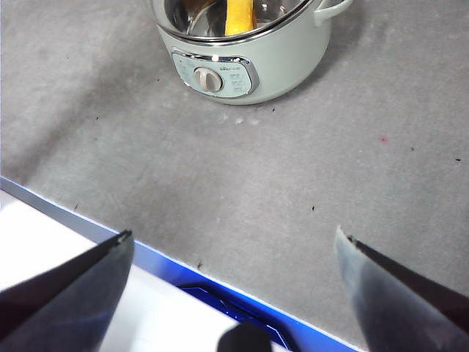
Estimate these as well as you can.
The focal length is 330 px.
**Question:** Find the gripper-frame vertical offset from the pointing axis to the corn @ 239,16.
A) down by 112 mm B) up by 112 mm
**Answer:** B)

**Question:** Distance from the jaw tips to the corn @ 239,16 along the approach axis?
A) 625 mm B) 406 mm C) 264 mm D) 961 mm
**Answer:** B)

